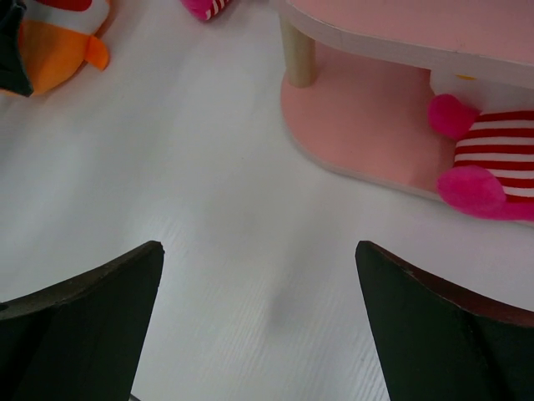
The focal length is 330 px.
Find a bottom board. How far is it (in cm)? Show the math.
Position in the image: (359, 120)
Endpoints: (281, 95), (449, 139)
Apparent size = sqrt((449 - 281)^2 + (139 - 95)^2) = 174 px
Real size ≈ 17.2 cm
Depth = focal length * real size / apparent size = 330 * 17.2 / 174 = 32.6 cm
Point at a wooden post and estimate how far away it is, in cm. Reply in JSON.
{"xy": [299, 46], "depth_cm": 28.9}
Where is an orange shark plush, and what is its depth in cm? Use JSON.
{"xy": [58, 41], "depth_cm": 39.4}
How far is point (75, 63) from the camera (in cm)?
41.8
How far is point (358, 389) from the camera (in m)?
0.283
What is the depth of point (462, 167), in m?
0.247
